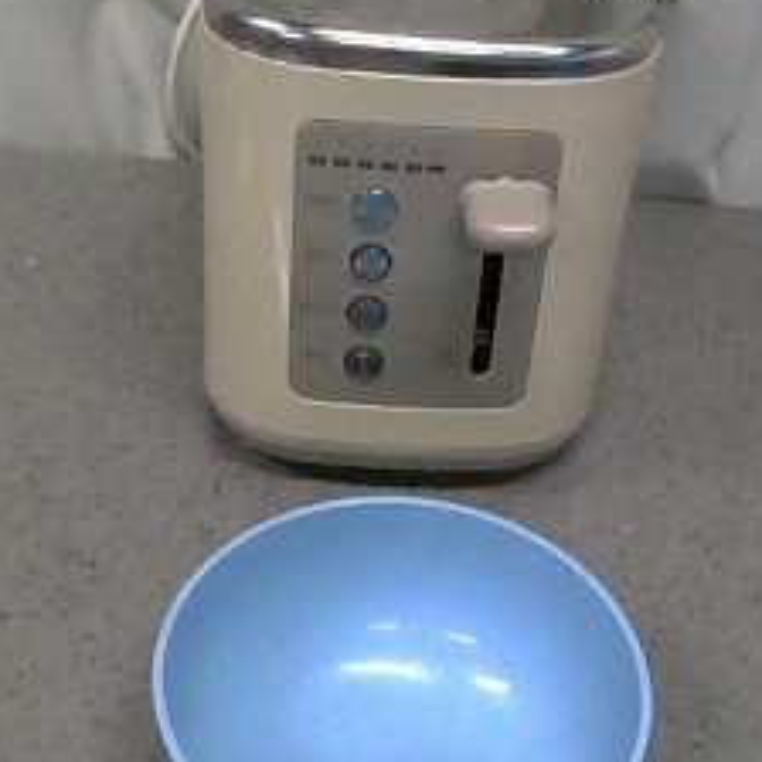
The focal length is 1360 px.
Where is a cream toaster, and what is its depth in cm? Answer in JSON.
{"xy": [416, 49], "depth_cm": 41.6}
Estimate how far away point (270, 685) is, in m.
0.415
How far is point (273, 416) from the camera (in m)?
0.496
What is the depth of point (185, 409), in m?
0.552
